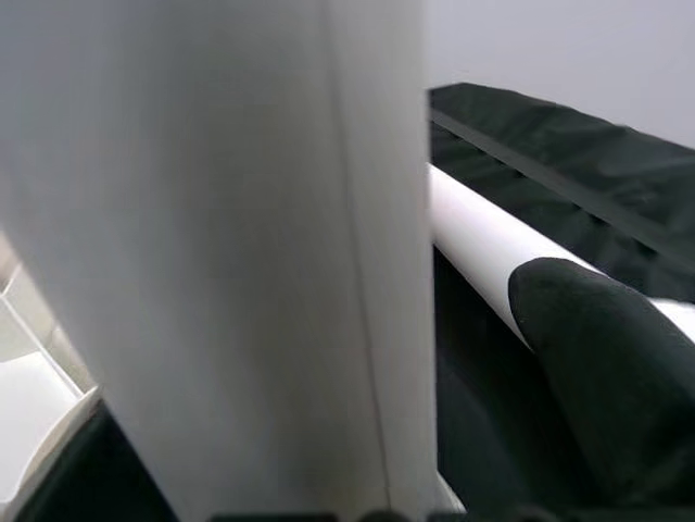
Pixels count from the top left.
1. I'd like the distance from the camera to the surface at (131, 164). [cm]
6.1 centimeters
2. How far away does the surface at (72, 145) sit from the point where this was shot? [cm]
6.1 centimeters
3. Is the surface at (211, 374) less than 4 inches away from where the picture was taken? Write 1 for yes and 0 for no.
1
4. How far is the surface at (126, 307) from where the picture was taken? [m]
0.068 meters
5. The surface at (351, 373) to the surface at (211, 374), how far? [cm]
2.2 centimeters
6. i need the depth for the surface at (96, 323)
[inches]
2.7 inches
